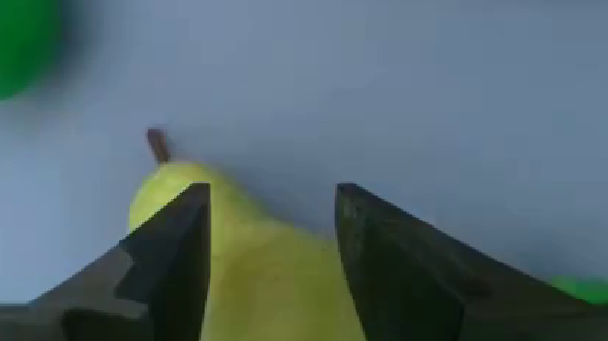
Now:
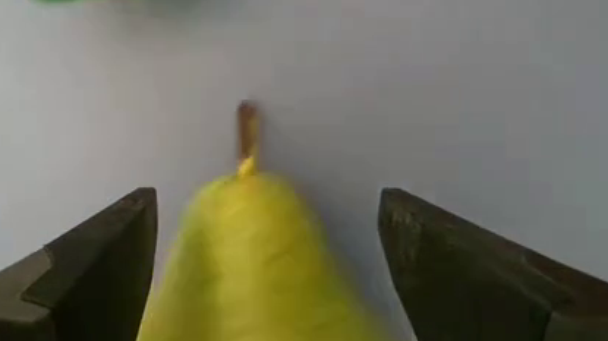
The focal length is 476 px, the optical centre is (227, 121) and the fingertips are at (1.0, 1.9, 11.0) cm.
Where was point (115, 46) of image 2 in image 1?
[8, 138]
